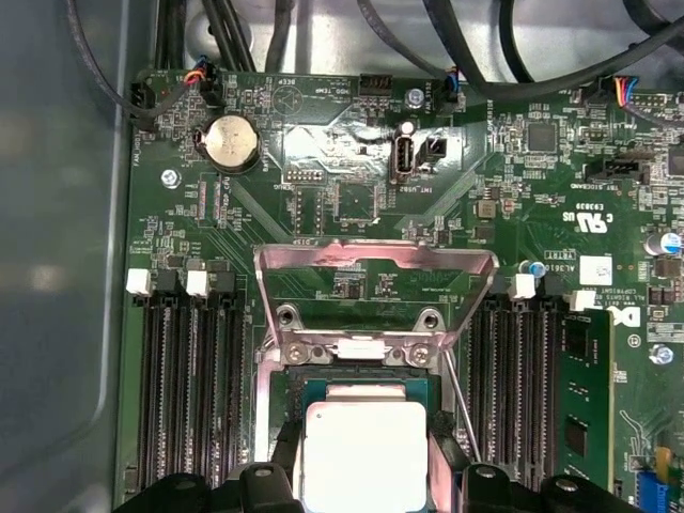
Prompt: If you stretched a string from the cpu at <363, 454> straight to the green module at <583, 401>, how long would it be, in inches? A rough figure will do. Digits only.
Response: 3

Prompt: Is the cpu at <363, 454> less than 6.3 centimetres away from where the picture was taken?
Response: Nope

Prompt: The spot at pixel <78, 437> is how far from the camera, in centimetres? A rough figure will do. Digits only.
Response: 14

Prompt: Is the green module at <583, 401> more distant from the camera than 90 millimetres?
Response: Yep

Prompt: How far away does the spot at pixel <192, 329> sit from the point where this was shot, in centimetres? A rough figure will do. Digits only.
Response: 16

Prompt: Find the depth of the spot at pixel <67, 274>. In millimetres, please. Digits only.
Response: 131

